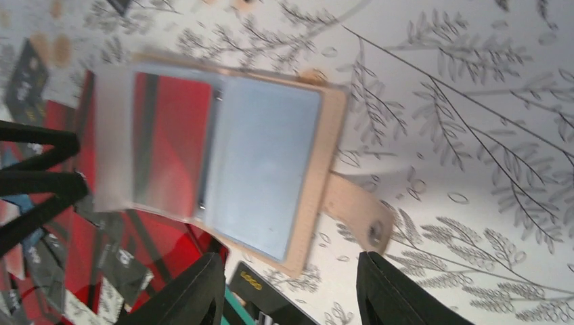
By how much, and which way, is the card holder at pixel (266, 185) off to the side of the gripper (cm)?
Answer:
1.6 cm left
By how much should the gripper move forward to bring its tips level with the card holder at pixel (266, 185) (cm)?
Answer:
Approx. 7.0 cm
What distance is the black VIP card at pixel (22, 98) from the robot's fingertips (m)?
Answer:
Approx. 0.356 m
